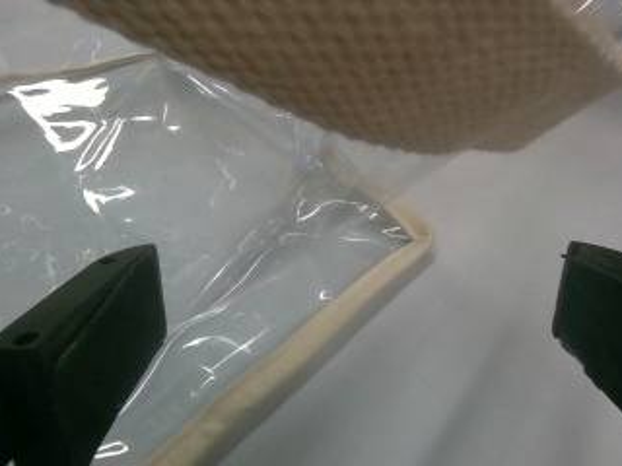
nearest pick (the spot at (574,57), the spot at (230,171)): spot at (574,57)
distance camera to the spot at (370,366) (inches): 5.7
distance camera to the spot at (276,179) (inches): 8.3
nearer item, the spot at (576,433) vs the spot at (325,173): spot at (576,433)
